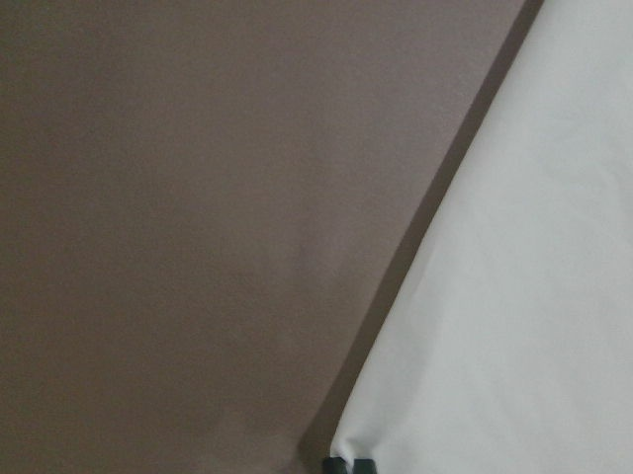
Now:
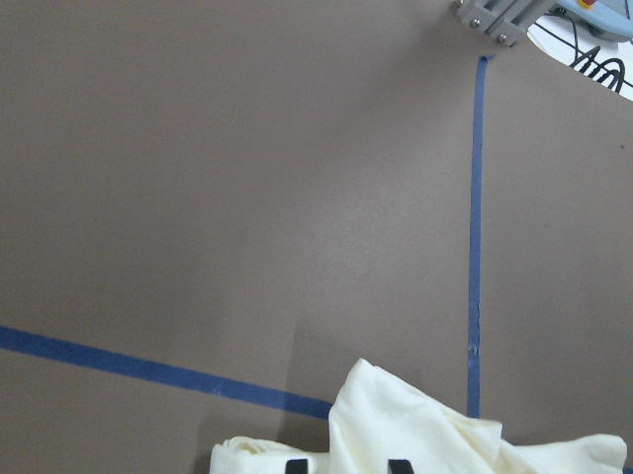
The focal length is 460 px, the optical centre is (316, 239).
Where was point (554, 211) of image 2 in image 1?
out of view
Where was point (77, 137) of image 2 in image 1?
out of view
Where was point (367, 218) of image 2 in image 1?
out of view
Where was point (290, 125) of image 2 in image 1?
out of view
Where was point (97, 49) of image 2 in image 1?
out of view
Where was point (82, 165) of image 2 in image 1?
out of view
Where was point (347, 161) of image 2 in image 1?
out of view
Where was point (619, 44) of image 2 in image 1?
out of view
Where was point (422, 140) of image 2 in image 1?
out of view
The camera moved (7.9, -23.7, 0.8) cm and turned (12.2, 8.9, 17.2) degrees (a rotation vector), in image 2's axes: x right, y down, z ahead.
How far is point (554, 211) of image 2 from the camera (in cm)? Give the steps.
In image 1: out of view, so can't triangulate
Depth by eye ≈ 40.0 cm
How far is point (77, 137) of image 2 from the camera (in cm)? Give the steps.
In image 1: out of view, so can't triangulate
Depth by eye ≈ 26.5 cm
